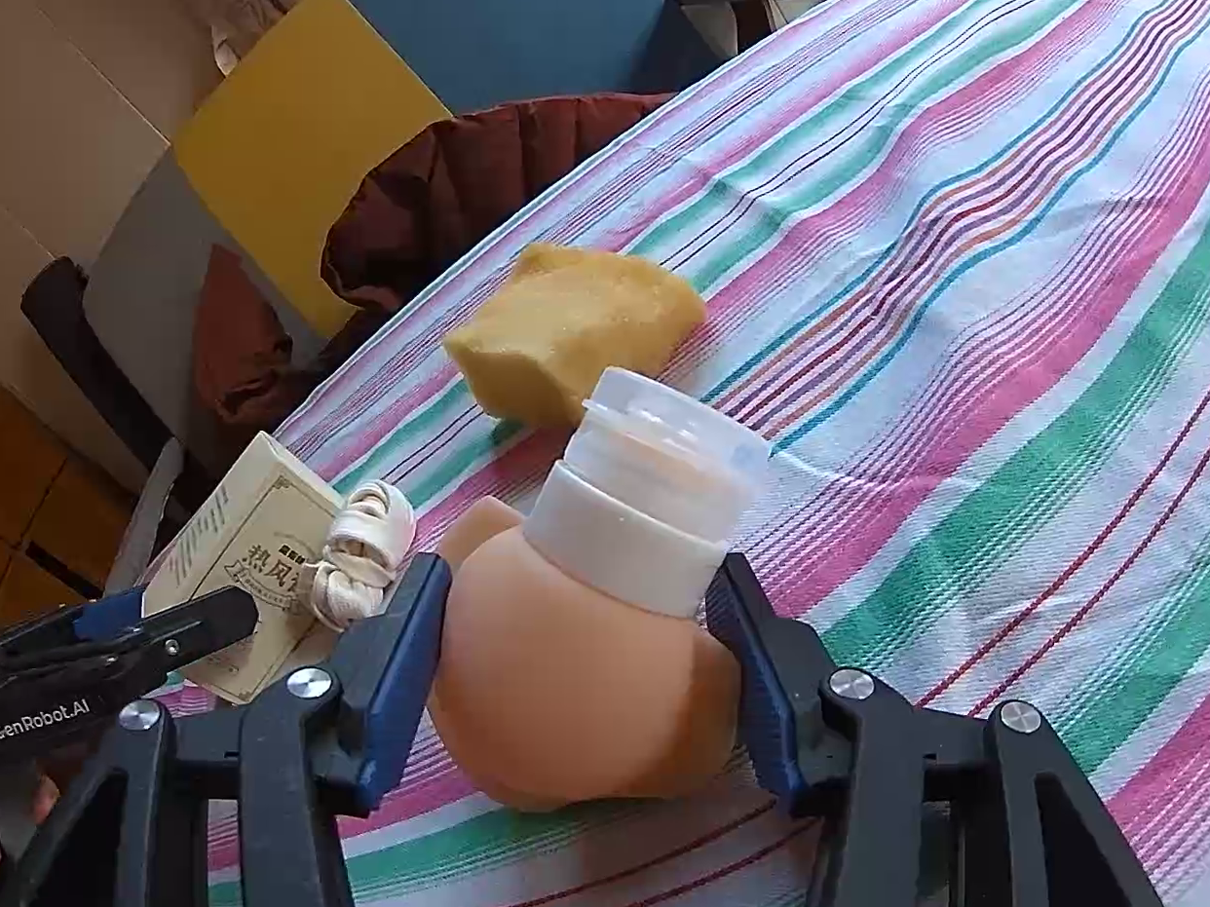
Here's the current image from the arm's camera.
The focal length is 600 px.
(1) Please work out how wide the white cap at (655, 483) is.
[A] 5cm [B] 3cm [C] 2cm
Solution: B
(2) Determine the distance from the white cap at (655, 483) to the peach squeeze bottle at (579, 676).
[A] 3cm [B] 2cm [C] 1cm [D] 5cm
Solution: A
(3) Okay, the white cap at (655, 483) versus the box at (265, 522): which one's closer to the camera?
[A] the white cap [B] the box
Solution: A
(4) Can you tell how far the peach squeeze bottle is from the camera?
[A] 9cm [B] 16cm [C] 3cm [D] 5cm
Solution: A
